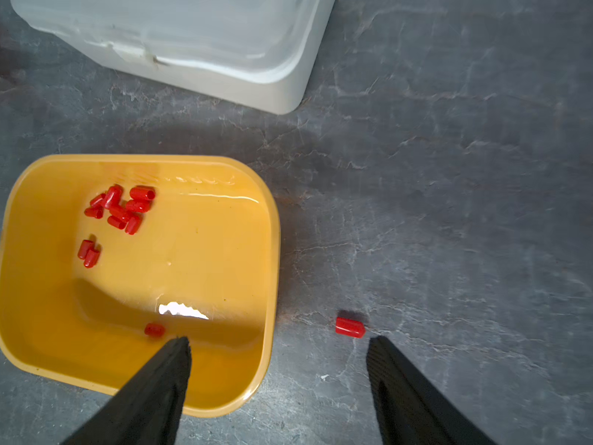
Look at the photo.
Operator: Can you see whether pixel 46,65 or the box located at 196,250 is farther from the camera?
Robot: Pixel 46,65.
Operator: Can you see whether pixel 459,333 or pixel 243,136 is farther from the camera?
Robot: Pixel 243,136.
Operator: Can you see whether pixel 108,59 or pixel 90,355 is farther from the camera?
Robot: Pixel 108,59.
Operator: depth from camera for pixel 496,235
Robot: Approx. 20.8 centimetres.
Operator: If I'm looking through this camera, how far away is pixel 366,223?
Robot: Approx. 22.1 centimetres.
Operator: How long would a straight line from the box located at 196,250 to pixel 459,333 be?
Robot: Approx. 23.2 centimetres.
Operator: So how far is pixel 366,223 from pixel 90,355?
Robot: Approx. 26.0 centimetres.
